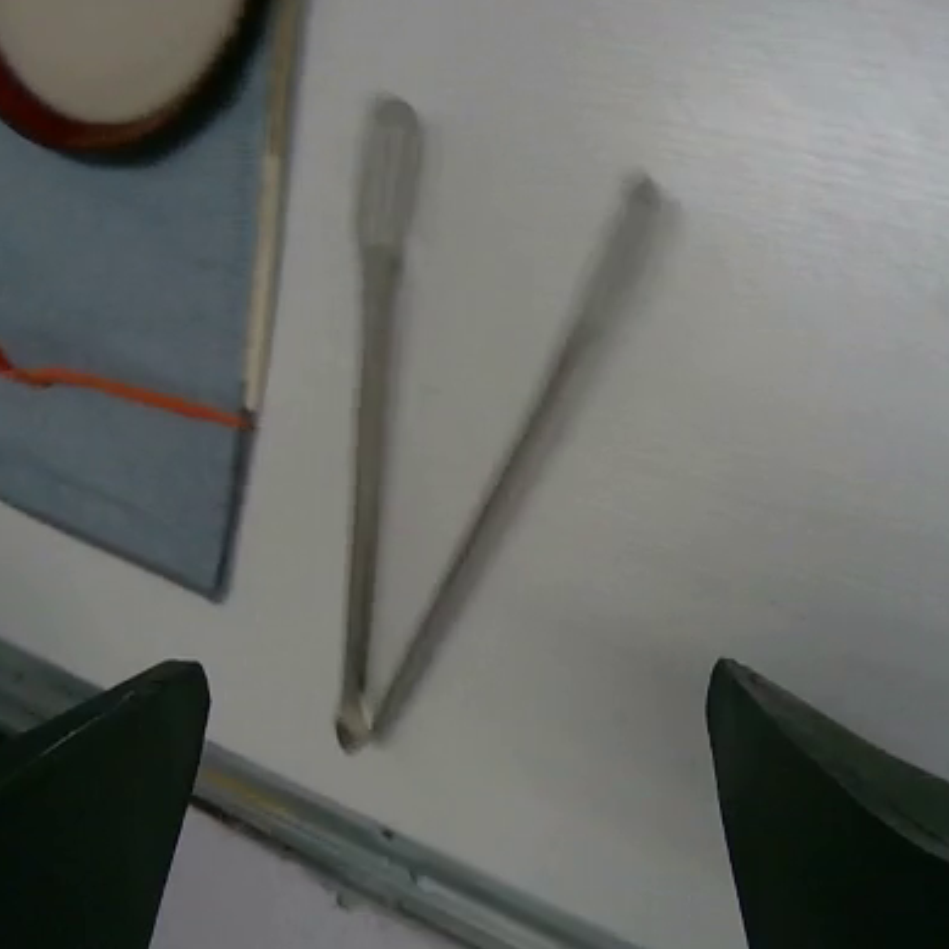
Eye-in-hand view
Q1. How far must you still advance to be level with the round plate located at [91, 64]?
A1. Approximately 0.368 metres.

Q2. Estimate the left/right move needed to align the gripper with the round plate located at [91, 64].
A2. Should be 0.179 metres to the left.

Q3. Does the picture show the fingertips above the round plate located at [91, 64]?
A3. No.

